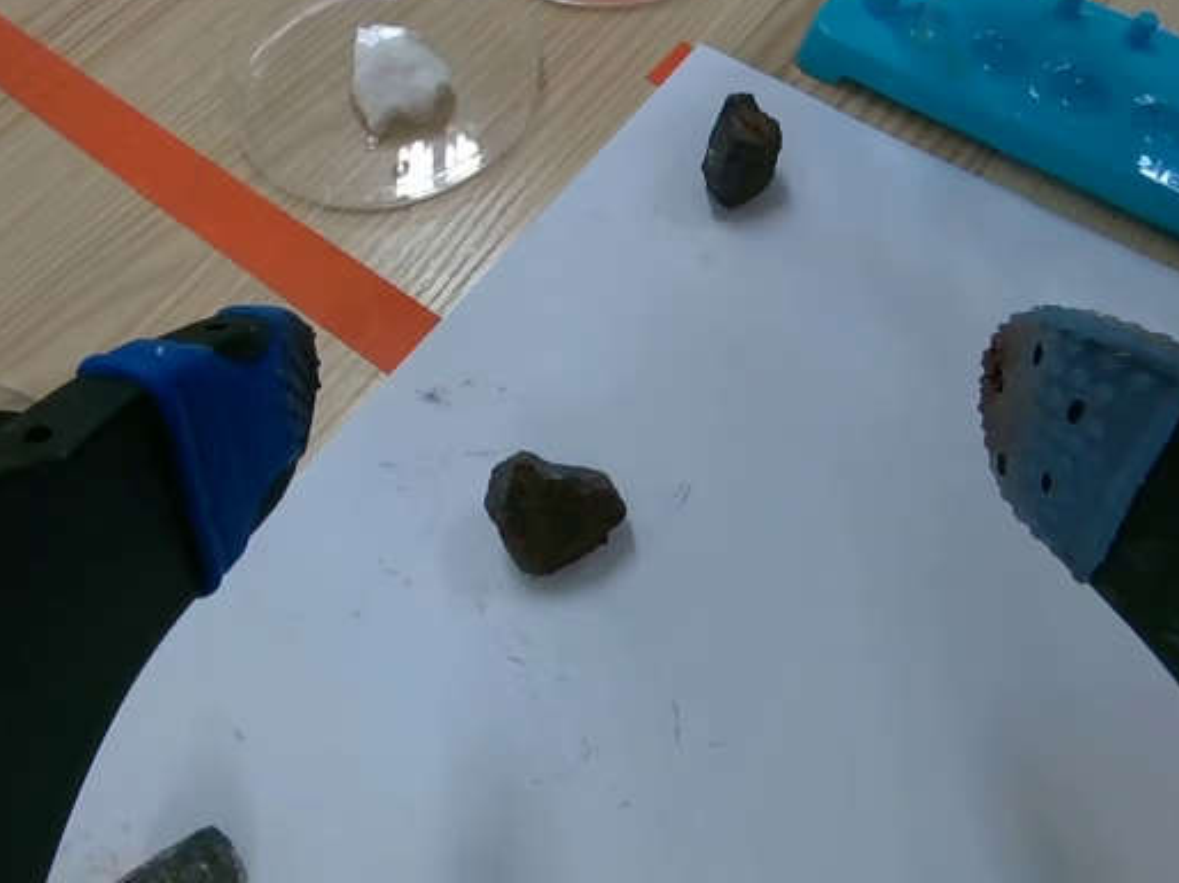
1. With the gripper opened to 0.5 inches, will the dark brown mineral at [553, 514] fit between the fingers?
no
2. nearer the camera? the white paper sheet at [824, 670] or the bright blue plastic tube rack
the white paper sheet
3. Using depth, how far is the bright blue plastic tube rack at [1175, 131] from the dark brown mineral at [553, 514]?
around 7.3 inches
